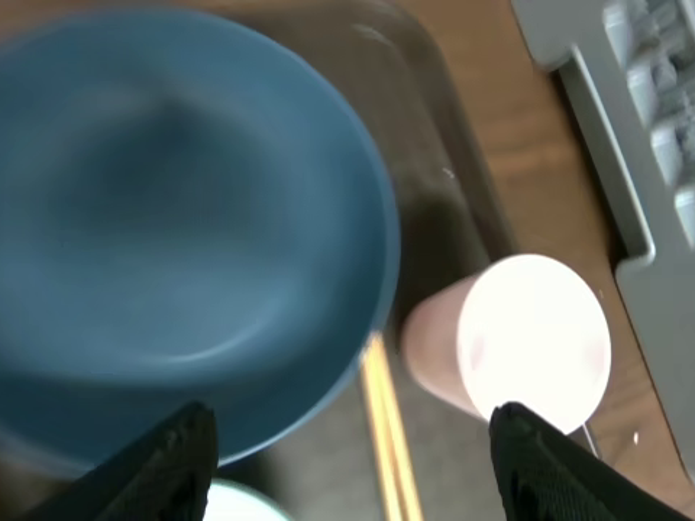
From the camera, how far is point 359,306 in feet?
0.731

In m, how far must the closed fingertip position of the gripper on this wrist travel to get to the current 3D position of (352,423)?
0.168

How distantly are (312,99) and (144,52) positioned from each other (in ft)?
0.265

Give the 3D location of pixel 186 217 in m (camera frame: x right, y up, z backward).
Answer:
(-0.084, 0.022, -0.246)

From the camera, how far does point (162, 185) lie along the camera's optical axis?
0.799ft

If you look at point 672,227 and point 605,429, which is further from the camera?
point 605,429

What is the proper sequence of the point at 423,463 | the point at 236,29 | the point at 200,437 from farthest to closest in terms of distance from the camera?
the point at 423,463
the point at 236,29
the point at 200,437

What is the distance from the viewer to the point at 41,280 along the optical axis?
221mm

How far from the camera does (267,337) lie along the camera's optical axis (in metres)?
0.244

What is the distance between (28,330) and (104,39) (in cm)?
13.4

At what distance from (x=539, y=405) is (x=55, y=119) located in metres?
0.257

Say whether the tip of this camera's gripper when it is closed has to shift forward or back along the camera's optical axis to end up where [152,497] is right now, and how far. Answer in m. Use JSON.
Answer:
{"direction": "back", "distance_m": 0.027}

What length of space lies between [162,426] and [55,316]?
17.6 cm

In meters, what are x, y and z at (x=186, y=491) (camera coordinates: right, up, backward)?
(-0.028, -0.040, -0.082)

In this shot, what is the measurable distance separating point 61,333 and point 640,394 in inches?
13.86

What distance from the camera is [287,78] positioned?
230 mm

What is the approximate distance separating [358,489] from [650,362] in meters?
0.220

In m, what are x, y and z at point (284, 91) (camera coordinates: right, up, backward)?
(-0.031, 0.084, -0.234)

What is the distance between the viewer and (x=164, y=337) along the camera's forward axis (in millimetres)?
233

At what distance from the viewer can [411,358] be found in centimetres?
25.6

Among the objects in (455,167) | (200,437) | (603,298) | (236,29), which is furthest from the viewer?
(603,298)

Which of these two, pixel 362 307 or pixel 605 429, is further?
pixel 605 429

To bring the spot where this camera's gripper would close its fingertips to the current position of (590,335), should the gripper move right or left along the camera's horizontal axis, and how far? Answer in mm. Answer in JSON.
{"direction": "right", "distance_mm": 109}

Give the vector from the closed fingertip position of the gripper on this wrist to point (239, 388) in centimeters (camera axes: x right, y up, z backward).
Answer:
(-5.2, -2.8, -13.1)

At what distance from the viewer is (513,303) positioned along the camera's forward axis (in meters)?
0.208

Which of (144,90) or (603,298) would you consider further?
(603,298)

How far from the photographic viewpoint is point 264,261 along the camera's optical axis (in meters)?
0.254
